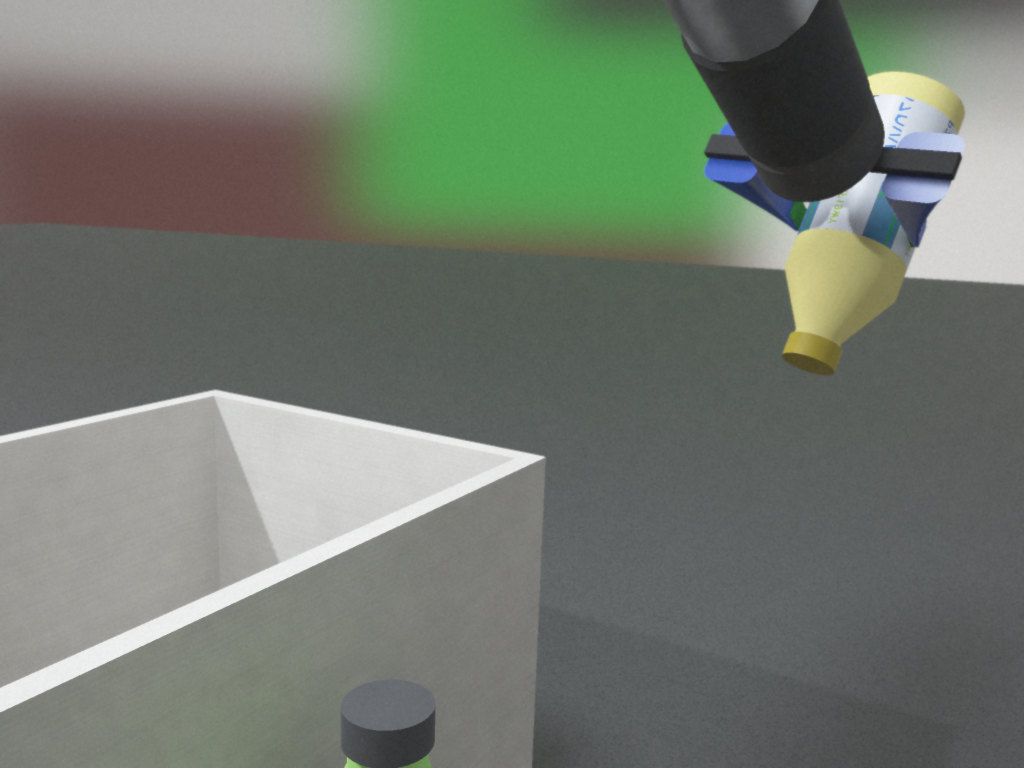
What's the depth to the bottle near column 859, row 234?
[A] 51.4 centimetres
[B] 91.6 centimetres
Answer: A
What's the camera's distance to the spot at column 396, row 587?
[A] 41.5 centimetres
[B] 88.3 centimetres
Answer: A
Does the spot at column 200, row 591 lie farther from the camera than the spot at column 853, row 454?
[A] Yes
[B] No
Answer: B
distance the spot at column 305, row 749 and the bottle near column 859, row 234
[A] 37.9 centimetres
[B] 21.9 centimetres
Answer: A
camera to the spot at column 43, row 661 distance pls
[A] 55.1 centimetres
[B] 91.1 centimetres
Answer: A
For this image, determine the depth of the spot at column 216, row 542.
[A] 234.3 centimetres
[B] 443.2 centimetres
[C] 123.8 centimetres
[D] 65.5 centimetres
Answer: D
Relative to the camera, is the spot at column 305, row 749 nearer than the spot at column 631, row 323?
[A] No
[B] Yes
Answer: B
